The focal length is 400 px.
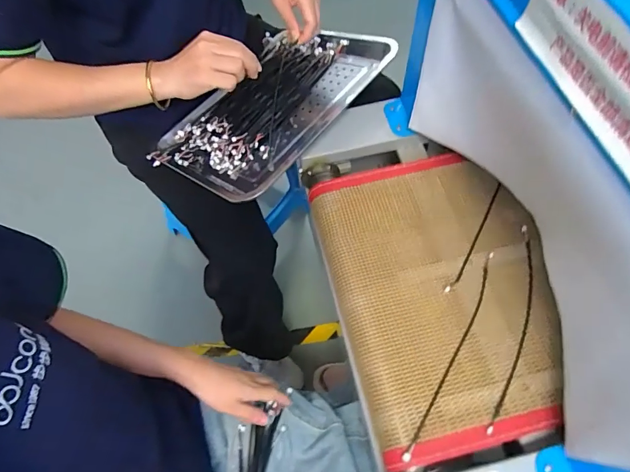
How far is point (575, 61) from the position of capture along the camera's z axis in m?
0.29

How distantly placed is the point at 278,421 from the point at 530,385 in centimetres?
32.1

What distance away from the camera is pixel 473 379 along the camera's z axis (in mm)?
472

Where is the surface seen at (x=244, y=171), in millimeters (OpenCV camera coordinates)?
(-111, -102, 628)

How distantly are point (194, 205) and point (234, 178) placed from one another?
16.4 cm

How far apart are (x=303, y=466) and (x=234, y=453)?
3.64 inches

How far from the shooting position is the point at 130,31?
61.4 cm

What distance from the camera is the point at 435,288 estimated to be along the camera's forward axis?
0.52 meters

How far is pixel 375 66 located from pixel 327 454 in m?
0.59

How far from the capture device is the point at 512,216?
56.0 centimetres

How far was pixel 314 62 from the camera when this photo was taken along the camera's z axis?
0.73 meters

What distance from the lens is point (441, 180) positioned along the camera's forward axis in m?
0.60

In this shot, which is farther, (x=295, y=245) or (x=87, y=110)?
(x=295, y=245)

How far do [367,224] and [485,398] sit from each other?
0.27 m

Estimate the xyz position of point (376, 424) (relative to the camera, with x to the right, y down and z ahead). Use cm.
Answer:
(7.3, 22.4, 47.3)

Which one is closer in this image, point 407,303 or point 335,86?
point 407,303

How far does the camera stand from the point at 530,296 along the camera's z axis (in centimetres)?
51.9

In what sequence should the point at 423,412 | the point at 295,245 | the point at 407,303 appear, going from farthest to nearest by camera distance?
the point at 295,245 > the point at 407,303 > the point at 423,412

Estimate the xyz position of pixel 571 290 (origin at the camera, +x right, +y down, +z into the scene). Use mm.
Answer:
(295, 63, 459)

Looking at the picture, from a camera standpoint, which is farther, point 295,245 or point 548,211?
point 295,245

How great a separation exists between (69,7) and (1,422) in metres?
0.54

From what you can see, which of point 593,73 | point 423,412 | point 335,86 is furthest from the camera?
point 335,86

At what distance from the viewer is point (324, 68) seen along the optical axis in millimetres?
722
